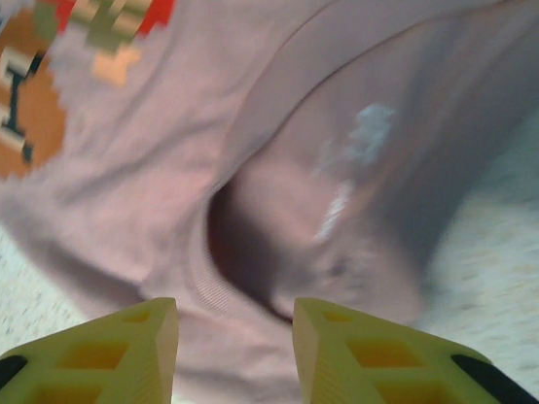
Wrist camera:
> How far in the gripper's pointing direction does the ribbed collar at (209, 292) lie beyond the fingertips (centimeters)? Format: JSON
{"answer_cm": 5.8}
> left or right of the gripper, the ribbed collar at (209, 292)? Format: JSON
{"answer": "left"}
